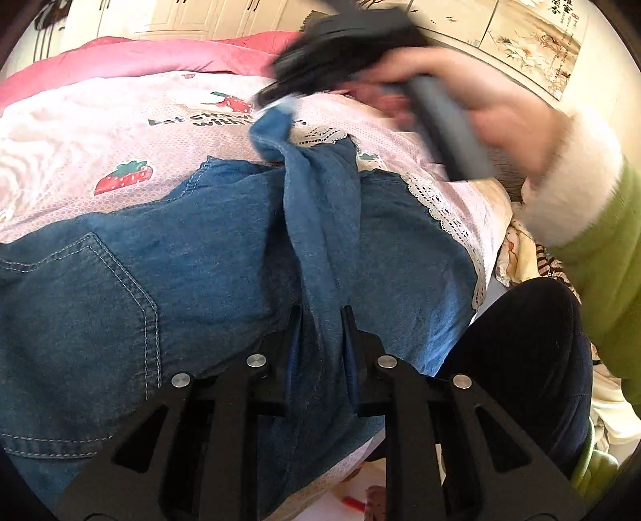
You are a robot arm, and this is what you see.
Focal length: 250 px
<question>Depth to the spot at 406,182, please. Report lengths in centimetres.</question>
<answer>27.4</answer>
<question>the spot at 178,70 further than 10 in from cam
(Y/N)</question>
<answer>Y</answer>
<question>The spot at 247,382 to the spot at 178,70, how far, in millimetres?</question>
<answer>735</answer>
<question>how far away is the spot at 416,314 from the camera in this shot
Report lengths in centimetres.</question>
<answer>15.9</answer>
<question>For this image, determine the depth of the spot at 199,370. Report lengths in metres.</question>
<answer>0.086</answer>
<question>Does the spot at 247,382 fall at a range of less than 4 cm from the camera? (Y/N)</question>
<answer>N</answer>
